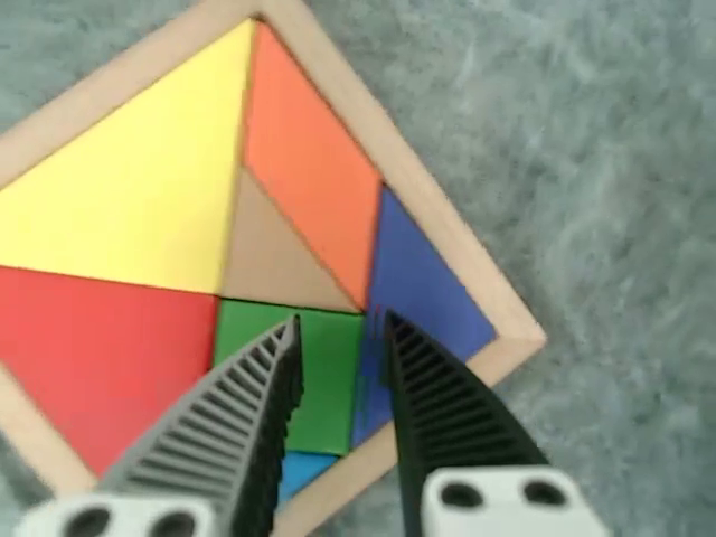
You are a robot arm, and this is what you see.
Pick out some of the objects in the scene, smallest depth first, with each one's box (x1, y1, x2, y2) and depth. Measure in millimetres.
1. orange parallelogram puzzle piece: [0, 267, 218, 474], 125 mm
2. wooden puzzle tray: [0, 0, 545, 536], 126 mm
3. orange parallelogram puzzle piece: [245, 25, 381, 309], 128 mm
4. green square puzzle piece: [214, 300, 364, 455], 130 mm
5. blue triangle puzzle piece: [279, 452, 338, 503], 131 mm
6. blue triangle puzzle piece: [351, 188, 496, 446], 131 mm

